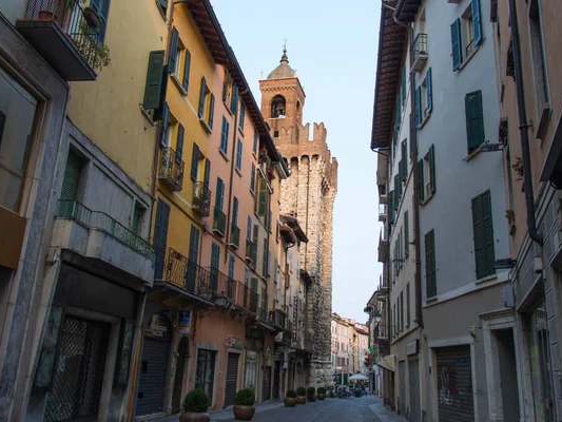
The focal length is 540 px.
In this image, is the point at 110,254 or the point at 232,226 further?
the point at 232,226

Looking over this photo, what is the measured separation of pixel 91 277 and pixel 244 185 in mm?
15471

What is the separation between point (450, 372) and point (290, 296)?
90.1 ft

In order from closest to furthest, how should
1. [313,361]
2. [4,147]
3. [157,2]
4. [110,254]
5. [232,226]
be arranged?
[4,147] → [110,254] → [157,2] → [232,226] → [313,361]

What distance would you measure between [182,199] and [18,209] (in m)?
9.26

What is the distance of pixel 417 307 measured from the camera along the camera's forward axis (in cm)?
1848

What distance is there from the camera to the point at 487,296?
12.4 meters

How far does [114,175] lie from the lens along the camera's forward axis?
13.1 meters

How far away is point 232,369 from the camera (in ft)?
80.6

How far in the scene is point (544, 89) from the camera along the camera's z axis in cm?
712

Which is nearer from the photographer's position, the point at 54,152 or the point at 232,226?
the point at 54,152

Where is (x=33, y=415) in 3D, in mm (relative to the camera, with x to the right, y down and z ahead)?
(-4507, 3713, 9917)

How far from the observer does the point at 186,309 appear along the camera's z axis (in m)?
18.4

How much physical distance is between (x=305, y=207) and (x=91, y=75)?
46.5 m

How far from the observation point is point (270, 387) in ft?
110

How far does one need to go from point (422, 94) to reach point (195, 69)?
8242mm

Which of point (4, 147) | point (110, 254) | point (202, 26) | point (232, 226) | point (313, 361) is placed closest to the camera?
point (4, 147)

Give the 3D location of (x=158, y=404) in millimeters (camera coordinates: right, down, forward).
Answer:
(-3840, 6078, 17029)

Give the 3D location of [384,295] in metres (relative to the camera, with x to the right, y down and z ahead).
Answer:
(7.45, 6.11, 38.69)

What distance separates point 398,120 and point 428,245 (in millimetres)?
9904

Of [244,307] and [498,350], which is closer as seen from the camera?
[498,350]

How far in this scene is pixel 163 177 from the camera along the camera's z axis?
16.1 meters

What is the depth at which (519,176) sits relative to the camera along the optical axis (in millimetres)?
9686
